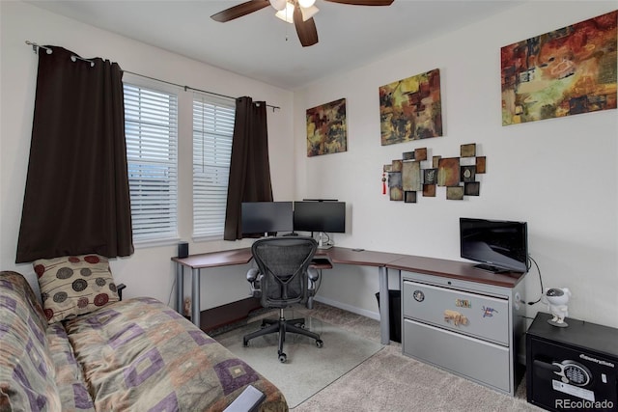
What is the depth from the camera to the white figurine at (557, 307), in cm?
209.4
